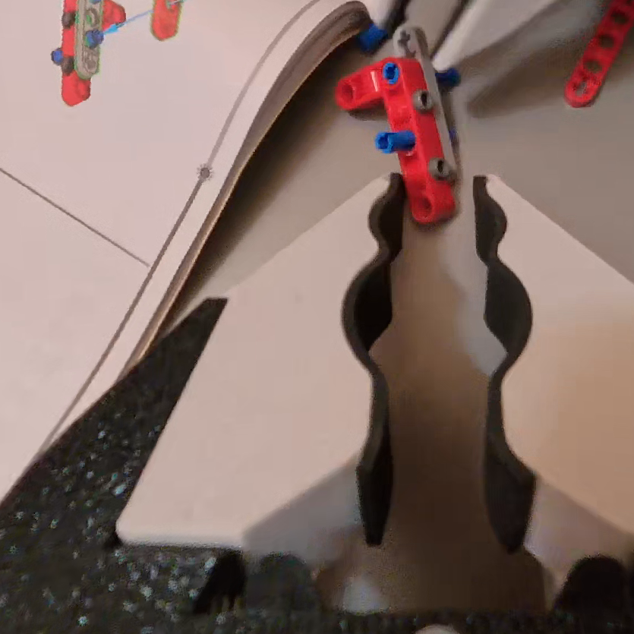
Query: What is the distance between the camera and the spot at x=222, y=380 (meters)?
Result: 0.087
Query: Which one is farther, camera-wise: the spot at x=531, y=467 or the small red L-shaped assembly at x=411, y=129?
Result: small red L-shaped assembly at x=411, y=129
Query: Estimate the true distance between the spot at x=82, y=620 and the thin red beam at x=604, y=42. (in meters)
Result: 0.158
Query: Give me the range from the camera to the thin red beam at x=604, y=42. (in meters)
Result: 0.142
